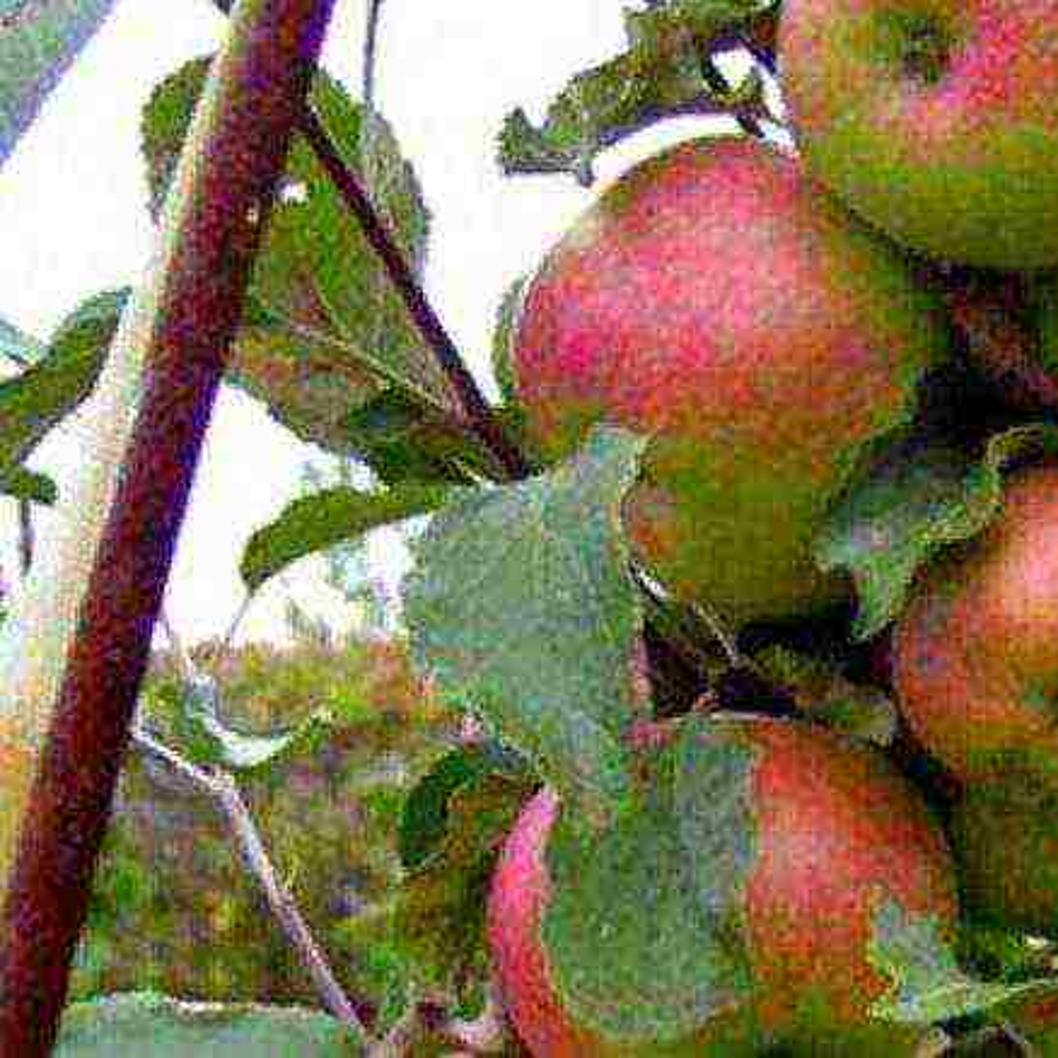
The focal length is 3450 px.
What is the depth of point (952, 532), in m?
0.587
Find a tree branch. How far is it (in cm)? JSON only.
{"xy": [259, 870], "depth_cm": 80.1}
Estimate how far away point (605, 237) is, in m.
0.613
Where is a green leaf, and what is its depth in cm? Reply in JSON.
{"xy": [317, 271], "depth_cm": 66.5}
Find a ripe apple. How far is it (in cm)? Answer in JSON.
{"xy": [725, 361], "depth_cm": 59.8}
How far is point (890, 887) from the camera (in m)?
0.607
